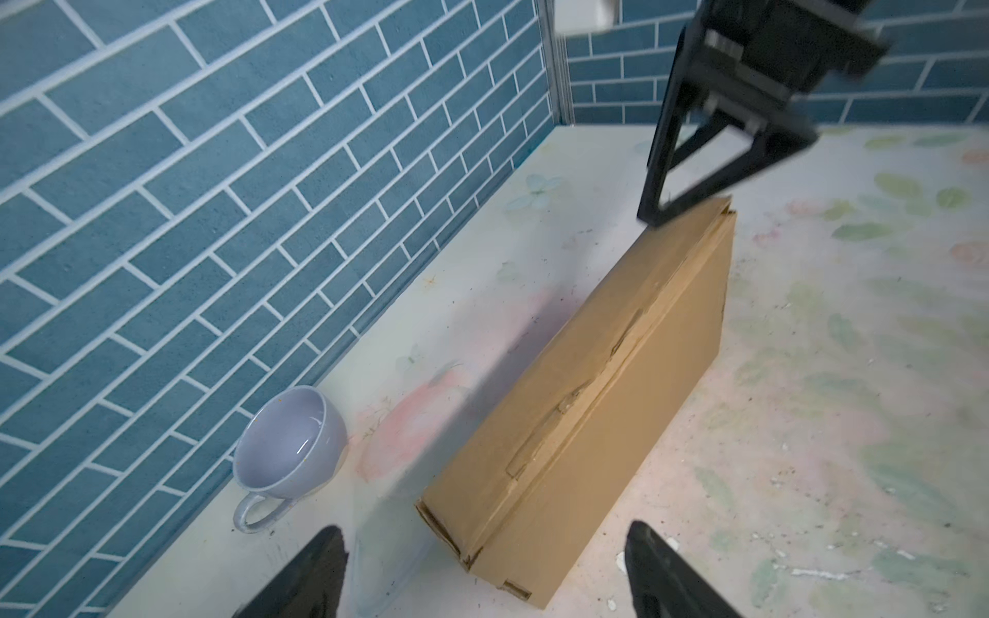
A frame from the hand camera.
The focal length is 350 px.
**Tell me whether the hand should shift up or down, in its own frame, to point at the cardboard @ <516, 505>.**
down

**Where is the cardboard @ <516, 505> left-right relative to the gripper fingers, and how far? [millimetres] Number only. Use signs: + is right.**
+21

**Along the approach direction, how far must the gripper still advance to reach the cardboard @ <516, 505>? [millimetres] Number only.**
69

